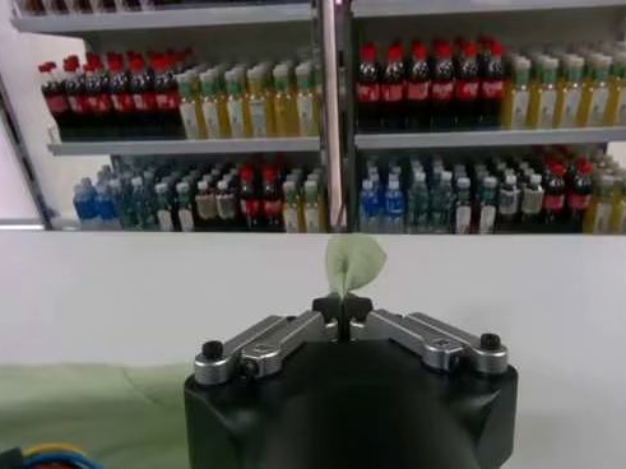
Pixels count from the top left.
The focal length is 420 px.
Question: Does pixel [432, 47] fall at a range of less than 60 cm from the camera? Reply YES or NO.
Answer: NO.

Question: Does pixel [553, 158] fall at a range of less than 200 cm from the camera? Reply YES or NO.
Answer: YES.

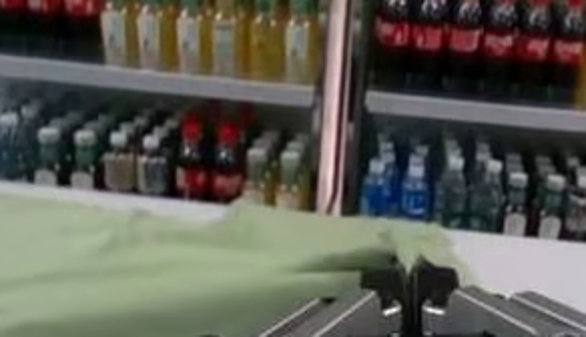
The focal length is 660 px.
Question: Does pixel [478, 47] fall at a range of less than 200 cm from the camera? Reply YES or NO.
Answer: YES.

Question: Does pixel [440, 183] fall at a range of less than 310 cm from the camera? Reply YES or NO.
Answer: YES.

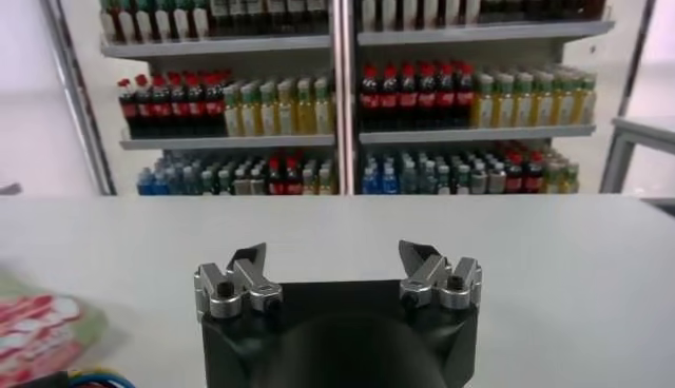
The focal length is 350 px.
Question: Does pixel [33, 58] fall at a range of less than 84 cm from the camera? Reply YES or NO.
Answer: NO.

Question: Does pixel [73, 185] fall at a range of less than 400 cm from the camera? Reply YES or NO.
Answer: YES.

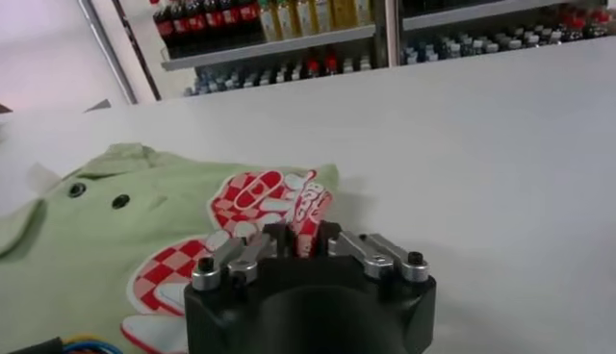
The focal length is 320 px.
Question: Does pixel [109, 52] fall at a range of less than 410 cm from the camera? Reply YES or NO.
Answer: YES.

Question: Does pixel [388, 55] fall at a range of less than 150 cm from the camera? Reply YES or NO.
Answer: YES.

